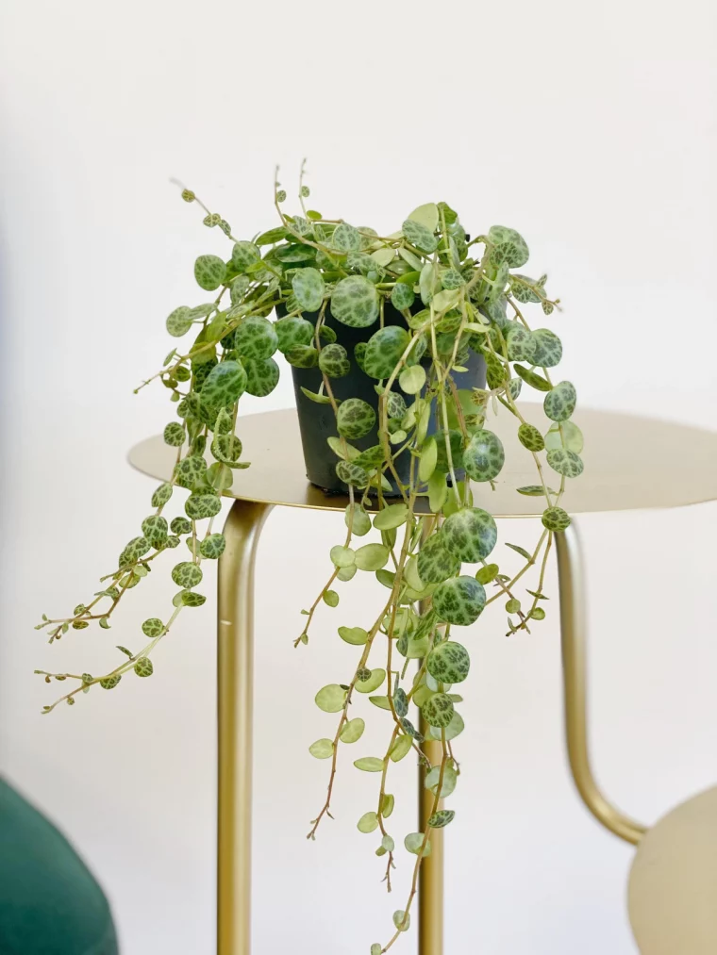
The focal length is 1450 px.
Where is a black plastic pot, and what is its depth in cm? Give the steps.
Position in the image: (353, 387)
Opposite edges: (305, 462), (420, 305)
Size in the image = sqrt((420 - 305)^2 + (462 - 305)^2) = 195 px
Physical size: about 9.4 cm
Depth = focal length * physical size / size in the image = 1450 * 9.4 / 195 = 69.9 cm
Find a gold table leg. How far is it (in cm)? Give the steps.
Position in the image: (578, 686)
Opposite edges: (561, 532), (610, 830)
Size in the image = sqrt((610 - 561)^2 + (830 - 532)^2) = 302 px
Physical size: about 18.2 cm
Depth = focal length * physical size / size in the image = 1450 * 18.2 / 302 = 87.4 cm
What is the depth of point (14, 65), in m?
1.095
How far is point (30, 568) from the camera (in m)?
1.165
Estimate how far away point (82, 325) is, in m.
1.131
